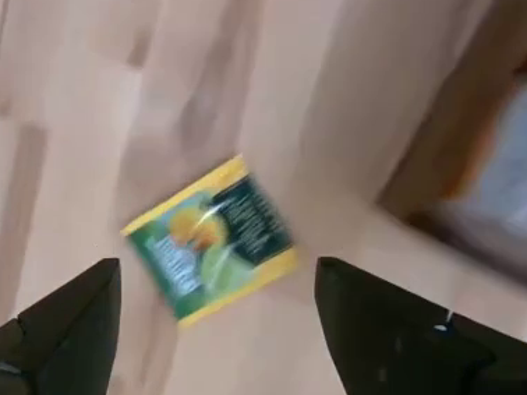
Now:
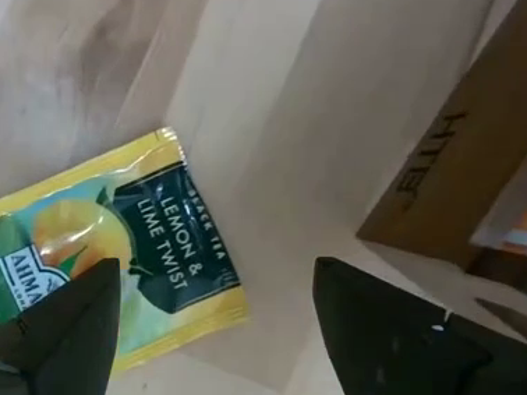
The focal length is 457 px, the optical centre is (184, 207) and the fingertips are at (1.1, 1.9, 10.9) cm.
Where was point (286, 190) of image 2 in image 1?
[319, 181]
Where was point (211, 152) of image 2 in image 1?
[266, 165]
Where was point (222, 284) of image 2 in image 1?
[283, 247]
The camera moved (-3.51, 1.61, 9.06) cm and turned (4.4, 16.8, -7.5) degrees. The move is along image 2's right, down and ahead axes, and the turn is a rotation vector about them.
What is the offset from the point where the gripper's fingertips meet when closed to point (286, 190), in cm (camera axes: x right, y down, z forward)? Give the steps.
In image 1: (319, 181)
Lens distortion: small
With the camera's turn undone = (319, 181) rotated by (-4.4, -16.8, 7.5) degrees = (181, 225)
Disparity in x = 181 - 286 = -105 px
Pixels from centre = 181 - 184 = -3 px
Depth = (focal length · move right - pixels from centre · move ahead) / disparity = (457 · (-3.51) - (-3) · 9.06) / (-105) = (-1604.07 - (-27.18)) / (-105) = -1576.89 / (-105) = 15.0 cm
Right of the camera = (x - centre x) · depth / focal length = (286 - 184) · 15.0 / 457 = 3.3 cm
Down from the camera = (y - centre y) · depth / focal length = (190 - 207) · 15.0 / 457 = -0.6 cm
From the fingertips = (right, down, depth) - fingertips = (3.3, -0.6, 15.0) - (1.1, 1.9, 10.9) = (2.2, -2.5, 4.1) cm
Between the fingers? no
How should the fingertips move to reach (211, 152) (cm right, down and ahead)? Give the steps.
In image 1: (266, 165)
Lens distortion: small
With the camera's turn undone = (266, 165) rotated by (-4.4, -16.8, 7.5) degrees = (134, 203)
Disparity in x = 134 - 211 = -77 px
Pixels from centre = 134 - 184 = -50 px
Depth = (focal length · move right - pixels from centre · move ahead) / disparity = (457 · (-3.51) - (-50) · 9.06) / (-77) = (-1604.07 - (-453)) / (-77) = -1151.07 / (-77) = 14.9 cm
Right of the camera = (x - centre x) · depth / focal length = (211 - 184) · 14.9 / 457 = 0.9 cm
Down from the camera = (y - centre y) · depth / focal length = (152 - 207) · 14.9 / 457 = -1.8 cm
From the fingertips = (right, down, depth) - fingertips = (0.9, -1.8, 14.9) - (1.1, 1.9, 10.9) = (-0.2, -3.7, 4.0) cm
Between the fingers? no
